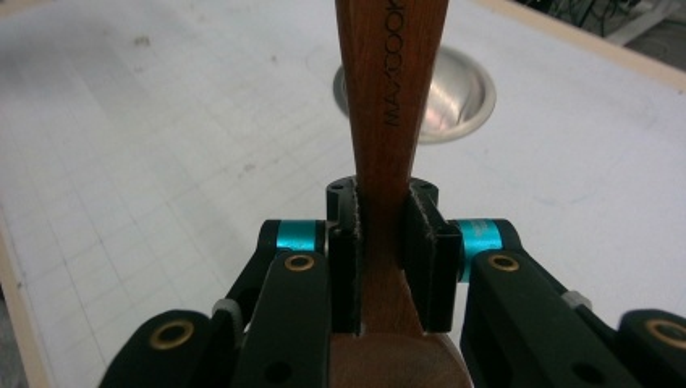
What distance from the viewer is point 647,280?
0.700 ft

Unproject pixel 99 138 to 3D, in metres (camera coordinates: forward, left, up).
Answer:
(0.297, 0.207, 0.047)

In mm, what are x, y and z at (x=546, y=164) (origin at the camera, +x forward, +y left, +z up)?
(270, -157, 23)

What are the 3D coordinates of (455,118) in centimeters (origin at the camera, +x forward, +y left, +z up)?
(29.3, -9.4, 6.2)

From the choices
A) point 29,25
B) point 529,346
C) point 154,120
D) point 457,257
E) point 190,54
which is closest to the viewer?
point 529,346

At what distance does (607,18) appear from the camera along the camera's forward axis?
1.61 meters

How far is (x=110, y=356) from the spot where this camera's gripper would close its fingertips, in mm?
183

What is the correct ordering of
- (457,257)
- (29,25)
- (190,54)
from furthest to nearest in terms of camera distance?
1. (29,25)
2. (190,54)
3. (457,257)

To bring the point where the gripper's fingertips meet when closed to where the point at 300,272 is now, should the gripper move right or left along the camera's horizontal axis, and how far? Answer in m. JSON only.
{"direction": "left", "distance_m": 0.016}

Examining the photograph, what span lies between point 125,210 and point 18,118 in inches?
6.63

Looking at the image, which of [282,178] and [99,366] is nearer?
[99,366]

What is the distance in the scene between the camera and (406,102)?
7.3 cm

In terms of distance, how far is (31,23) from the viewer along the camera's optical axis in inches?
16.29

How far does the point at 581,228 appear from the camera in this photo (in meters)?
0.24

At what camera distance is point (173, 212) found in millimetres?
251

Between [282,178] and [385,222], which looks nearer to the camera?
[385,222]

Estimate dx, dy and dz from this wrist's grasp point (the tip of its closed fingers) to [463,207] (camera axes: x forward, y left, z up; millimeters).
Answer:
(135, -76, -4)

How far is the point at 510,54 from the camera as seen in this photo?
0.35 metres

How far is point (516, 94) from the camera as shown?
318 millimetres

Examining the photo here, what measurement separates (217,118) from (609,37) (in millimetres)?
1706

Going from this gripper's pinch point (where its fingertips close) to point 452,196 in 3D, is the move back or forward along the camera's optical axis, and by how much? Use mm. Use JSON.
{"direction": "forward", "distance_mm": 141}

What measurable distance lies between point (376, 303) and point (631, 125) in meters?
0.31

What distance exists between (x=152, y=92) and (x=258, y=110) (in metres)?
0.11

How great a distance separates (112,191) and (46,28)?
296 millimetres

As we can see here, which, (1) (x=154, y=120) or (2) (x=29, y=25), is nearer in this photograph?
(1) (x=154, y=120)

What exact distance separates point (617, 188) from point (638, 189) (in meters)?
0.01

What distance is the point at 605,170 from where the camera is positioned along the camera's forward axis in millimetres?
264
